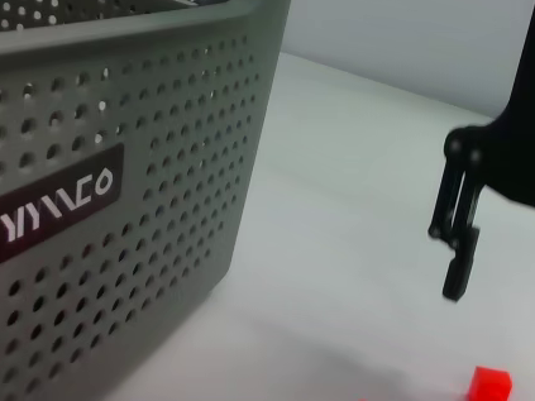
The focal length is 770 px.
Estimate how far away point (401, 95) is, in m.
0.840
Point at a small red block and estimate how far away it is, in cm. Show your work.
Position in the image: (490, 391)
Opposite edges: (471, 383), (509, 396)
Apparent span = √((509 - 471)² + (396 - 383)²) = 40 px
True span ≈ 1.8 cm
Distance = focal length · true span / apparent span = 770 · 1.8 / 40 = 34.6 cm
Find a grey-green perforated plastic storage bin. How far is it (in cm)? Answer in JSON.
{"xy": [104, 108], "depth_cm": 24.0}
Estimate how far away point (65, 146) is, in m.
0.227
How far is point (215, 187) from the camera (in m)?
0.338
